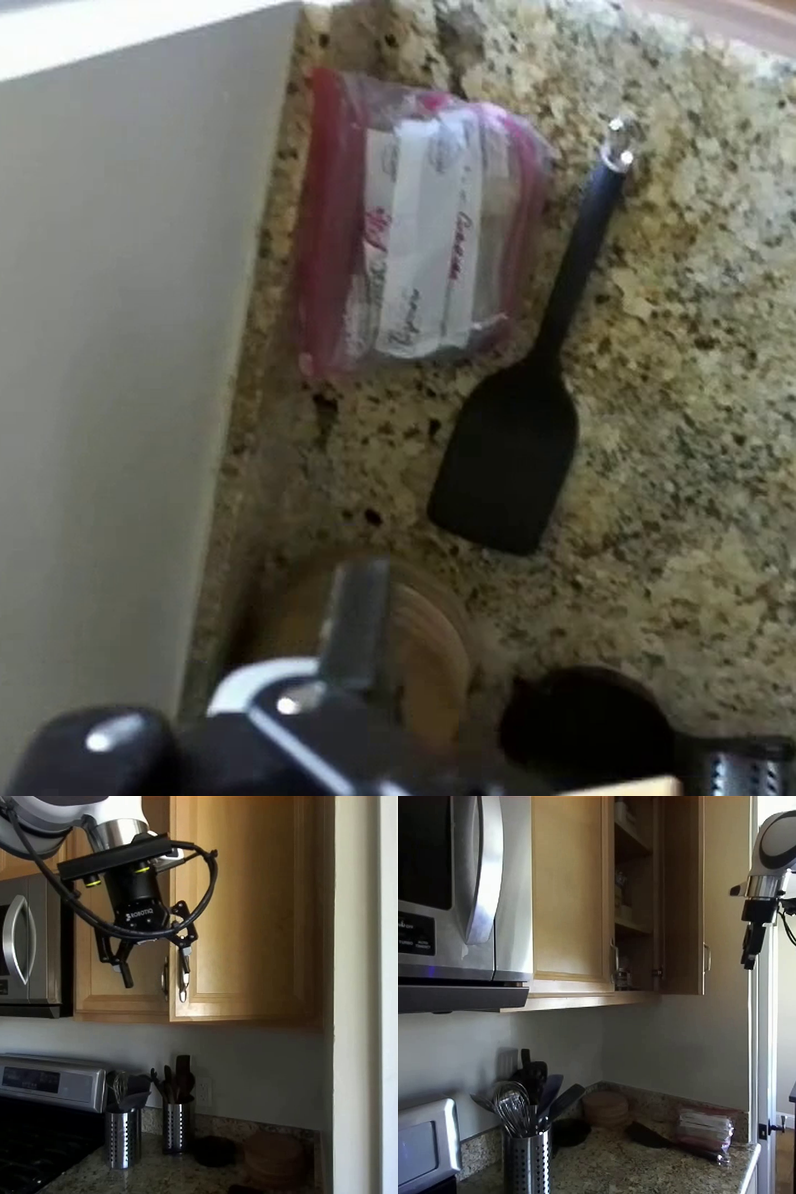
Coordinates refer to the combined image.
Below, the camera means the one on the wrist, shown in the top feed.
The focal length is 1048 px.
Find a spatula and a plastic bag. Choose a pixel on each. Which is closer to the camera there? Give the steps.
Spatula: at (511, 444), depth ~ 83.2 cm
Plastic bag: at (425, 221), depth ~ 68.4 cm
Comparison: 68.4 < 83.2
Closer: plastic bag
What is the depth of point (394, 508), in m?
0.891
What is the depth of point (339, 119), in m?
0.649
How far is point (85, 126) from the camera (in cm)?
43.9
